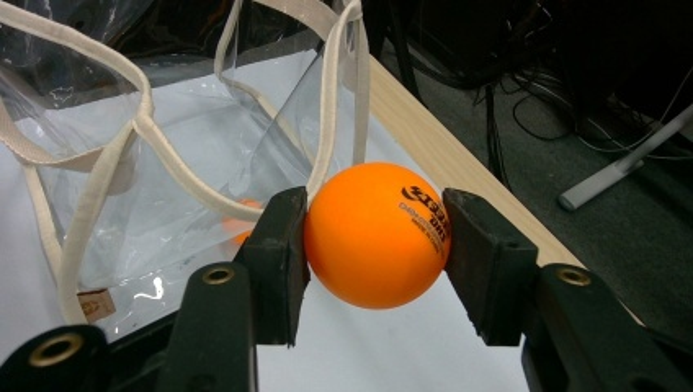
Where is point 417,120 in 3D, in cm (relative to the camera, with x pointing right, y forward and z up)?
(10.0, 49.6, 10.5)

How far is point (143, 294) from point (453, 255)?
29.0cm

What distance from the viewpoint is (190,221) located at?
0.335m

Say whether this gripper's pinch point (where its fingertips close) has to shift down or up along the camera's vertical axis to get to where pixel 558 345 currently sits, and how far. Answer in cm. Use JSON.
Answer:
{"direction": "down", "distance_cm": 1.8}

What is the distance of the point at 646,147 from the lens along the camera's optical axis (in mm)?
1287

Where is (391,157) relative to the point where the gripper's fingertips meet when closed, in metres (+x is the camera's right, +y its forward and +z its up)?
(0.045, 0.307, 0.051)

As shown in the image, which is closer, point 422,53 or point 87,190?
point 87,190

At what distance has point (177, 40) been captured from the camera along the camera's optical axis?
333 mm

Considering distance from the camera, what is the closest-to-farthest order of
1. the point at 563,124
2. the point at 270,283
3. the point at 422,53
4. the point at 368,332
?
the point at 270,283 < the point at 368,332 < the point at 563,124 < the point at 422,53

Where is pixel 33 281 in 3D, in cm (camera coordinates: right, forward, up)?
(-25.3, 28.5, -7.0)

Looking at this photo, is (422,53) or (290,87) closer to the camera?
(290,87)

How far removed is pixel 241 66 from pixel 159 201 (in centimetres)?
22.1

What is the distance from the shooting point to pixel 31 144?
0.677ft

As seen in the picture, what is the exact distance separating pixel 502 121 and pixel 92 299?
5.077 ft

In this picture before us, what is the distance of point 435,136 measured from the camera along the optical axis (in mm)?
482

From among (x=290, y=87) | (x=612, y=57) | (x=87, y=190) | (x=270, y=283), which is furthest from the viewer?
(x=612, y=57)

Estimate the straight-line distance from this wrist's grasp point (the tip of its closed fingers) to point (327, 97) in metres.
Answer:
0.102

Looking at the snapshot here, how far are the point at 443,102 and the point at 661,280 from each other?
98.2 centimetres

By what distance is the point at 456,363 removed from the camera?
0.297 metres

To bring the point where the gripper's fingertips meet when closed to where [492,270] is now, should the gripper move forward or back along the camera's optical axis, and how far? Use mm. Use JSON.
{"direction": "back", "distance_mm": 42}

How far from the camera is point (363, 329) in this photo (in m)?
0.303

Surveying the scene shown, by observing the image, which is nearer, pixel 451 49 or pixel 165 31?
pixel 165 31

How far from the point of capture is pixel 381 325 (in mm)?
306

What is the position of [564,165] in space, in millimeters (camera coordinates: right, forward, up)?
(862, 1392, 117)

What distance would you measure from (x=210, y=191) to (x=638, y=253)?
1.501m

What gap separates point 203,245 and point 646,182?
5.601 ft

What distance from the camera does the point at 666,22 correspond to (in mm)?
1062
